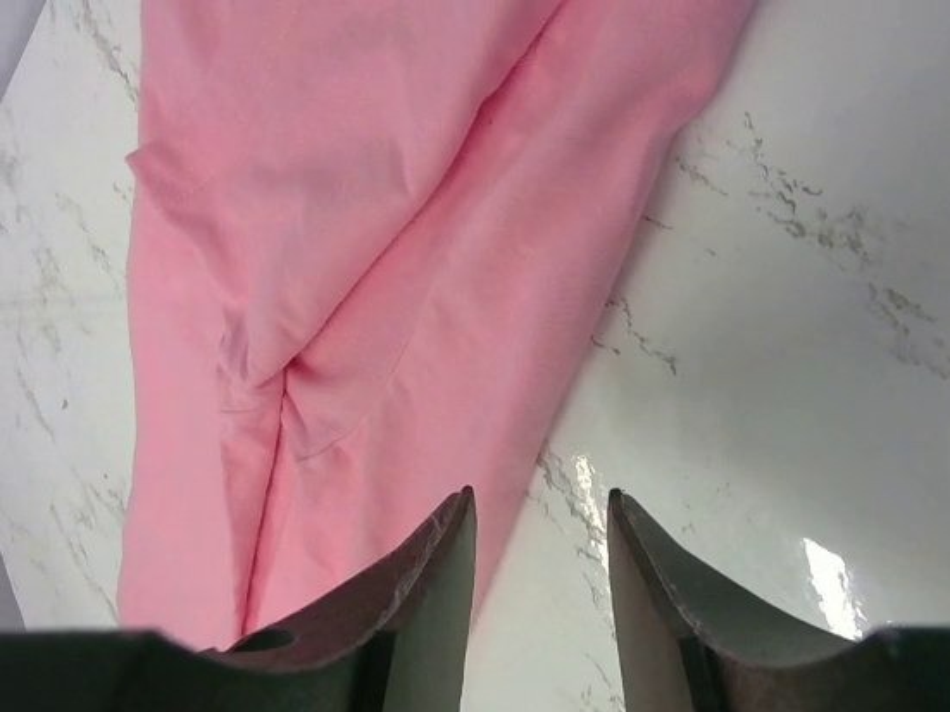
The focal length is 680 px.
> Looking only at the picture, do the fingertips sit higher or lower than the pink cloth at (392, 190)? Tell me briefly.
The fingertips are lower in the picture.
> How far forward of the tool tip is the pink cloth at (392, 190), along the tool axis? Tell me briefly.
About 3.5 inches, forward only.
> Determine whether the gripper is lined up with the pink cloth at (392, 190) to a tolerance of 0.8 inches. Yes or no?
No.
